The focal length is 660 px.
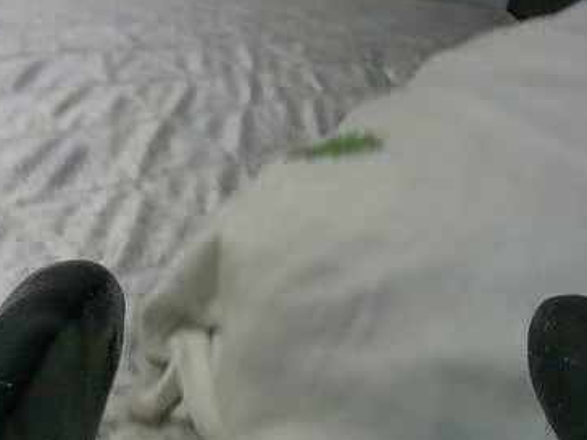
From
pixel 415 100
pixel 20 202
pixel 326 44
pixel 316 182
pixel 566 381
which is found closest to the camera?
pixel 566 381

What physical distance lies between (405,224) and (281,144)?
354 millimetres

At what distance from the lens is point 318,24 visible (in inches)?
39.87

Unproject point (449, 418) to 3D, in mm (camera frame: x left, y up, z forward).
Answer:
(-53, -68, 219)

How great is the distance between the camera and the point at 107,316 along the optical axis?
0.309 feet

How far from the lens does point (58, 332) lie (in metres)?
0.08

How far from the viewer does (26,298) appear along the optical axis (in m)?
0.08

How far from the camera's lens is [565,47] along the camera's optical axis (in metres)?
0.38

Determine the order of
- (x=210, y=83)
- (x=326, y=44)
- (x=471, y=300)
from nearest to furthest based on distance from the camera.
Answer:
(x=471, y=300), (x=210, y=83), (x=326, y=44)

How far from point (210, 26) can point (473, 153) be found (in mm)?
690

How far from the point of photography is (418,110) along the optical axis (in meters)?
0.32

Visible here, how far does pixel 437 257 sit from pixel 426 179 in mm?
42

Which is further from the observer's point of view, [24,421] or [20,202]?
[20,202]

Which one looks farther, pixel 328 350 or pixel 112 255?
pixel 112 255

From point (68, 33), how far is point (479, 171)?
0.63 metres

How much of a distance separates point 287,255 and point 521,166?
100mm

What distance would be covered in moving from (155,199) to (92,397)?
1.259ft

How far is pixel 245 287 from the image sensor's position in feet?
0.87

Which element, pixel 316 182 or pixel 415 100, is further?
pixel 415 100

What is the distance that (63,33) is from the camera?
0.77 metres

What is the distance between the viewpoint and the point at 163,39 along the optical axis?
80.8 centimetres

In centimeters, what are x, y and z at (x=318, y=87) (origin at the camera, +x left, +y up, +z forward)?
(-2.8, 14.8, 75.0)

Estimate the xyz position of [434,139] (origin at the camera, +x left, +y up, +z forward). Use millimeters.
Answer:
(-62, 35, 290)
